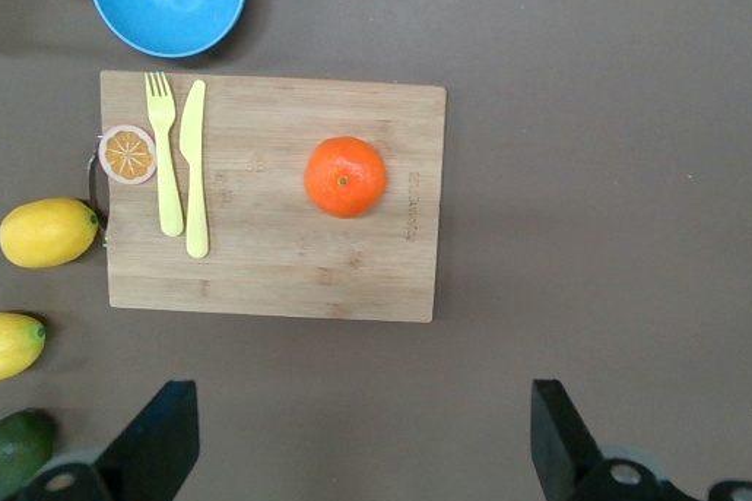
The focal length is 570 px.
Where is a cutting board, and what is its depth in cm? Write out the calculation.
Location: (273, 196)
Opposite edges: (108, 188), (440, 205)
Span in pixels = √((440 - 108)² + (205 - 188)²) = 332 px
Real span ≈ 32.7 cm
Depth = focal length · real span / span in pixels = 570 · 32.7 / 332 = 56.1 cm
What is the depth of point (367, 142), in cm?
54.7
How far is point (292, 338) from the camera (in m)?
0.593
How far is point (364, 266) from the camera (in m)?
0.568
